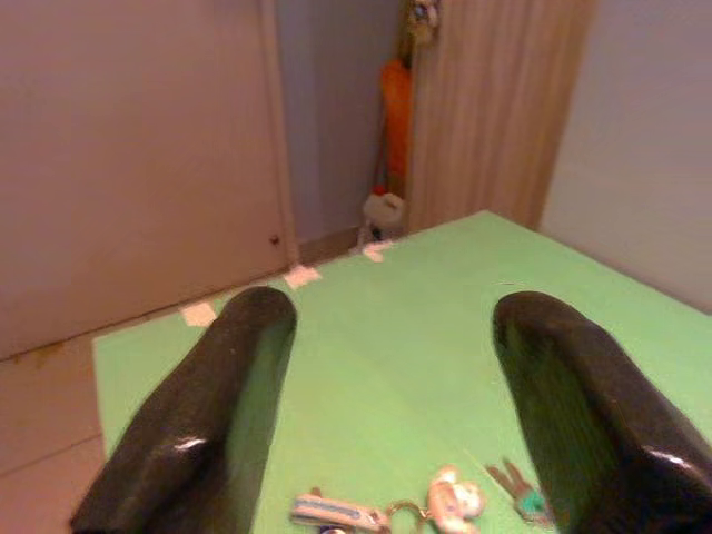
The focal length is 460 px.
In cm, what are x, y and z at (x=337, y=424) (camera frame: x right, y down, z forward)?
(-1.8, 13.4, 38.5)

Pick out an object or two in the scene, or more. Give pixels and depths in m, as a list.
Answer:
- keys (379, 514): 0.312 m

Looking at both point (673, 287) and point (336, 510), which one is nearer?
point (336, 510)

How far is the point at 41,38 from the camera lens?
820mm

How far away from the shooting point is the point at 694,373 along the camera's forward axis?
0.43 m

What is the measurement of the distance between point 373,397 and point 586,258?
1.213ft

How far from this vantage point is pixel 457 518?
0.30m

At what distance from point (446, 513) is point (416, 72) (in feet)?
2.88

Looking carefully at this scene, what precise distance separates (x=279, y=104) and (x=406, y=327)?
2.566 ft

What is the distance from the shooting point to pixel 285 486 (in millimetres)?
338

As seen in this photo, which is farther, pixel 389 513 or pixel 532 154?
pixel 532 154

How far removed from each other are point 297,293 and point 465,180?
52.0 centimetres

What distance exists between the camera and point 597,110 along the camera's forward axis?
55.2cm

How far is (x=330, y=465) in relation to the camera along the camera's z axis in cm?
35.1

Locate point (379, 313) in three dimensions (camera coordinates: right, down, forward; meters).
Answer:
(0.024, 0.052, 0.514)

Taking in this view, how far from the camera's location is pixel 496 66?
31.70 inches

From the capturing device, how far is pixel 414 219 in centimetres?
109.6

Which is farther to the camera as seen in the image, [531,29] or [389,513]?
[531,29]
